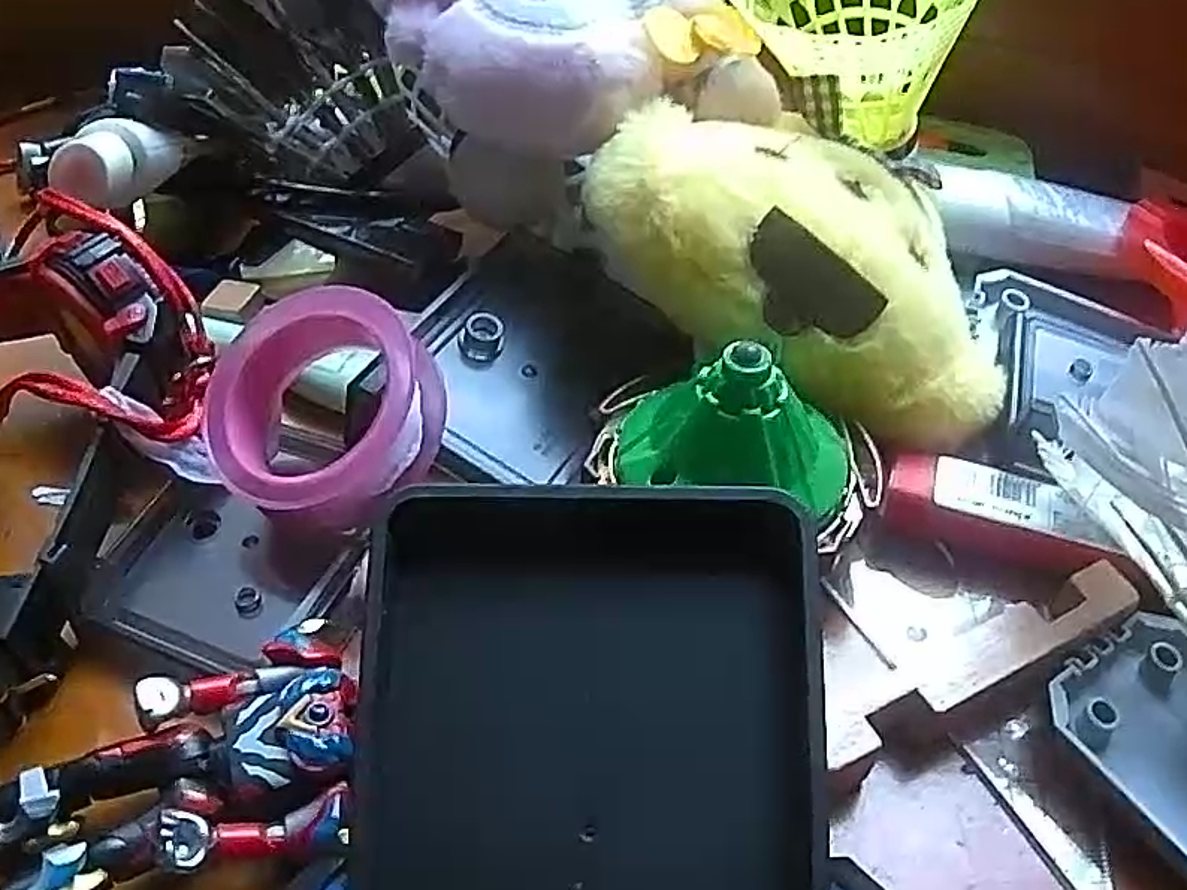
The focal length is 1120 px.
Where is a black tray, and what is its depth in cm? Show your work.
Position in the image: (588, 823)
Opposite edges: (355, 830), (825, 838)
Size in pixels = √((825 − 355)² + (838 − 830)²) = 470 px
Actual size ≈ 5.7 cm
Distance from the camera = focal length × actual size / size in pixels = 1120 × 5.7 / 470 = 13.6 cm
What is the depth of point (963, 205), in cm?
25.3
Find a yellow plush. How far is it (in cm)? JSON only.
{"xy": [787, 243], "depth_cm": 19.7}
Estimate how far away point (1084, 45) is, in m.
0.273
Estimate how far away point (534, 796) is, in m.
0.135
